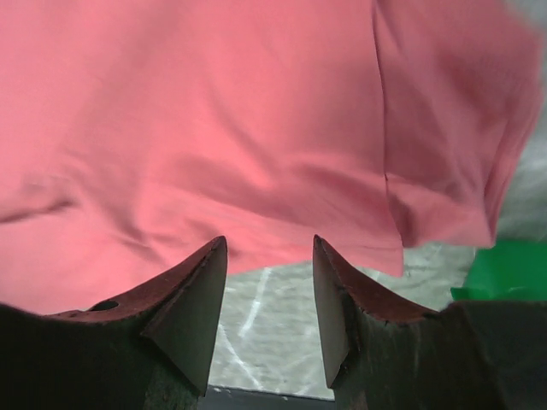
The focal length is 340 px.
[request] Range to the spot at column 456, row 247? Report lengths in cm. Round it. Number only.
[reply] 21
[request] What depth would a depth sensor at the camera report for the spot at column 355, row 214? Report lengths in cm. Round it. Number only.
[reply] 21
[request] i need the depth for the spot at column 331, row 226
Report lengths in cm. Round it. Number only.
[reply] 22
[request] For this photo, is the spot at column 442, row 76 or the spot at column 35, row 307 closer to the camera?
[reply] spot at column 442, row 76
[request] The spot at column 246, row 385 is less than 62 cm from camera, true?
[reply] yes
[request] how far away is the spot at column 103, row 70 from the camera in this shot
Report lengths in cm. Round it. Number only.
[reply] 18
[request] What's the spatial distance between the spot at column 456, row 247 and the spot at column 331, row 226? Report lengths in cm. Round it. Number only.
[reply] 8
